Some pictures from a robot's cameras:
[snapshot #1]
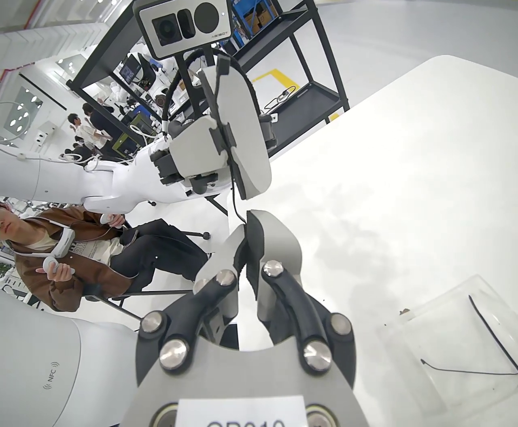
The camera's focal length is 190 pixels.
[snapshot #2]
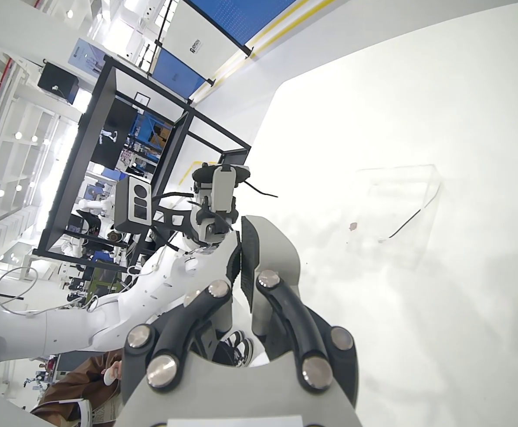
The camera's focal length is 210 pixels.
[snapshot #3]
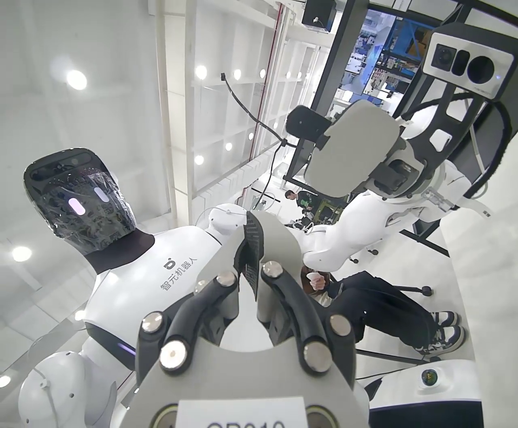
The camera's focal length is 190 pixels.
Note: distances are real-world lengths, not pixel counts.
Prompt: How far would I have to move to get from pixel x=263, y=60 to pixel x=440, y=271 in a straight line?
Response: 449.9 centimetres

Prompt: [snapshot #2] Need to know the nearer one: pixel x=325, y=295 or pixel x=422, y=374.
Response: pixel x=422, y=374

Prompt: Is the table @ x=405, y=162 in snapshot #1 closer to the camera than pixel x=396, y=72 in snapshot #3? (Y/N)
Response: Y

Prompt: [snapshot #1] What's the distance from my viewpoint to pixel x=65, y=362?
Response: 27.4 centimetres

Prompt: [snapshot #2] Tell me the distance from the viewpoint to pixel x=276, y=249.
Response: 9.2 centimetres

